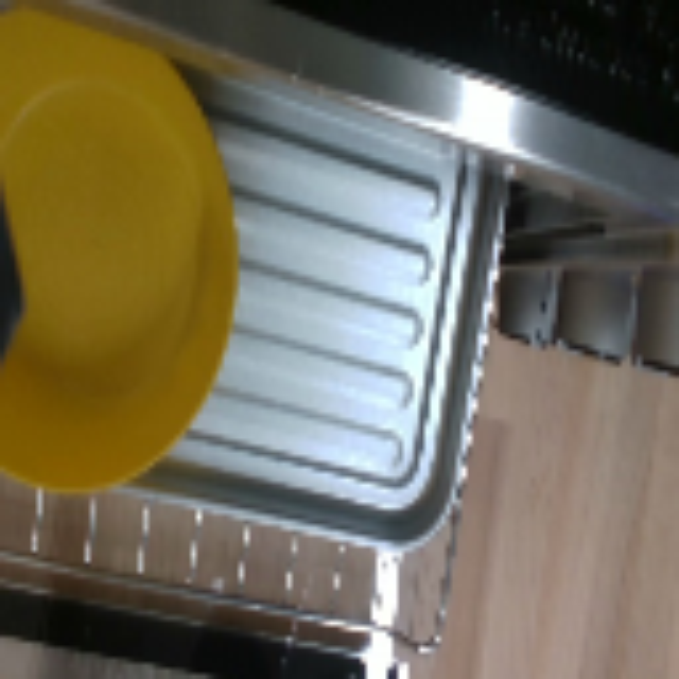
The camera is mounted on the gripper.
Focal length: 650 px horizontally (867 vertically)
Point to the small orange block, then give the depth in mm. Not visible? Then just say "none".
none

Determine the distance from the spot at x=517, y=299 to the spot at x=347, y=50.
193 mm

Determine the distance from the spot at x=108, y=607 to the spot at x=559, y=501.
272 mm

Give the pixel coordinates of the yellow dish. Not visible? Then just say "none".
x=103, y=246

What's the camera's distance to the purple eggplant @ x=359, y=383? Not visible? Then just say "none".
none

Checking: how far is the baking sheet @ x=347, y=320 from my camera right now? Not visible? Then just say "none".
292 mm

